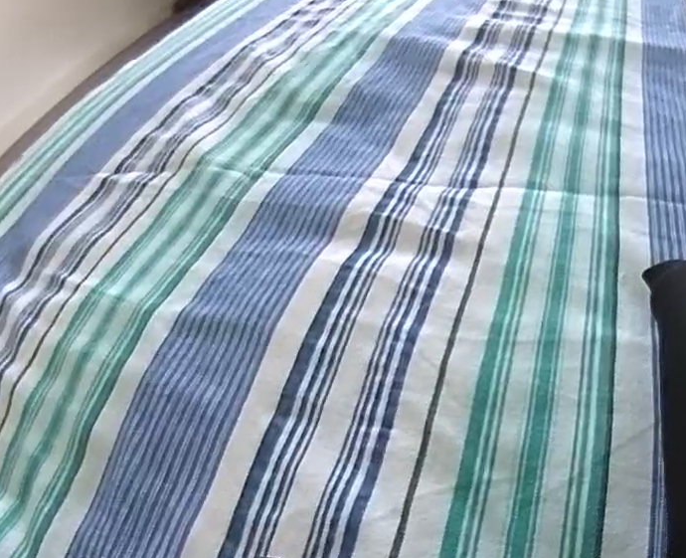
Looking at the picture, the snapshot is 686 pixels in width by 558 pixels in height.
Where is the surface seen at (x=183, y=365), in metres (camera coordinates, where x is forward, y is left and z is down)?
(0.253, 0.069, 0.034)

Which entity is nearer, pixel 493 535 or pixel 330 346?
pixel 493 535

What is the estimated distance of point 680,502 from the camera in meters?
0.124

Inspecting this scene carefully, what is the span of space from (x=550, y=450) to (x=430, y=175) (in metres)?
0.188

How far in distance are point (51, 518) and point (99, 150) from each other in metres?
0.298

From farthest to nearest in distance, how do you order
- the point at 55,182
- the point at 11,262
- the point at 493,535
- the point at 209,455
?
the point at 55,182
the point at 11,262
the point at 209,455
the point at 493,535

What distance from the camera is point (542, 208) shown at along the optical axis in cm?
29.2

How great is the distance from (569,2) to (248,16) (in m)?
0.322

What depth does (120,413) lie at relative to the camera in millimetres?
241

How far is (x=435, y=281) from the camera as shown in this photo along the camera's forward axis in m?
0.262

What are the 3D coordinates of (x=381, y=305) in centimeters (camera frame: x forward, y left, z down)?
(25.6, -1.6, 1.1)

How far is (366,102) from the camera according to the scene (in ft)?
1.350

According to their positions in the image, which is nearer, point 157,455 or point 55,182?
point 157,455

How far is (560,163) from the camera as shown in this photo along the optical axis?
1.057 ft

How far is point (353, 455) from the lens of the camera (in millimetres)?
206

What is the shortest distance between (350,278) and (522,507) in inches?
5.22

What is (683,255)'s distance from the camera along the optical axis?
0.248 metres

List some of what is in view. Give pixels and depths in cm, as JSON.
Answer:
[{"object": "striped bedsheet", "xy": [345, 337], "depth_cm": 24.7}]
